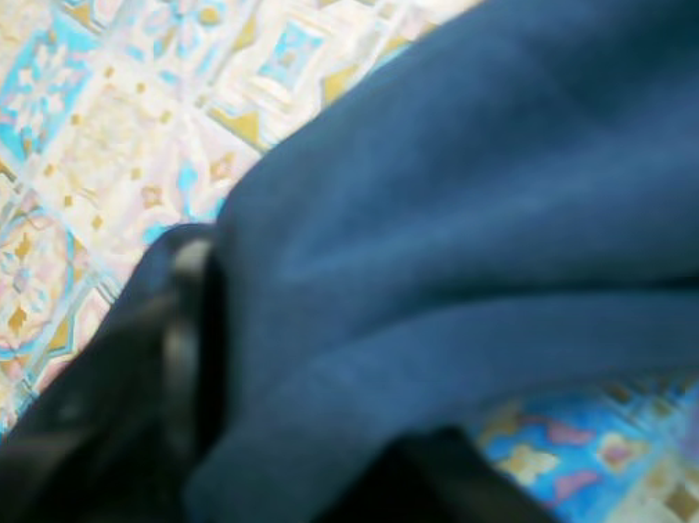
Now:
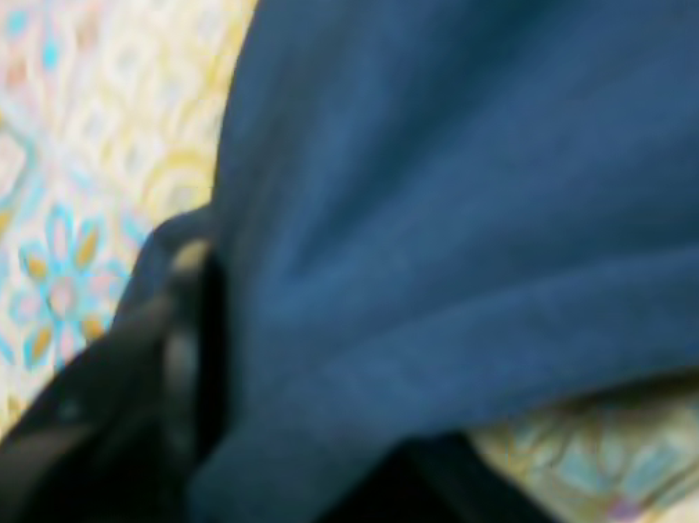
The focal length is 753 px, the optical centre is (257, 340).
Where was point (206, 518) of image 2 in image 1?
on the gripper
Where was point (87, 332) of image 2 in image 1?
out of view
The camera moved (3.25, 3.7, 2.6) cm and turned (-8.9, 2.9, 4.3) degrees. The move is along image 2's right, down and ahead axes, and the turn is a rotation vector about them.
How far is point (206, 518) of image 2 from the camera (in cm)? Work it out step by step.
Same point in image 1: it moves with the camera, so can't triangulate
Estimated depth ~ 9.5 cm
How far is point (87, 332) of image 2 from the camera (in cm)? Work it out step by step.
Same point in image 1: out of view, so can't triangulate
Estimated depth ~ 28.9 cm
